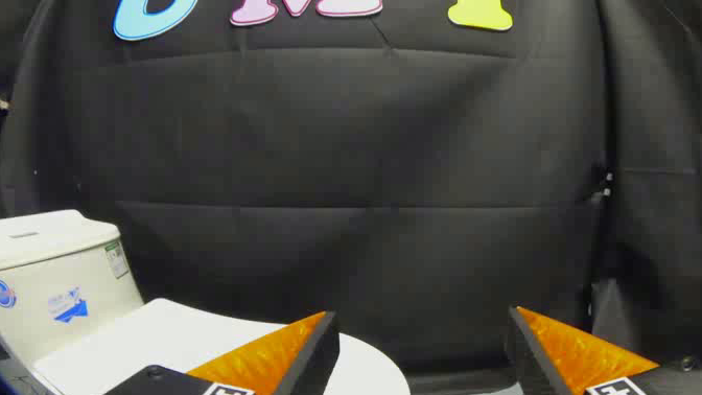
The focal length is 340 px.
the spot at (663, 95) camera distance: 466 mm
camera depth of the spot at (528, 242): 706 mm
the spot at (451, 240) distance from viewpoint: 709 mm
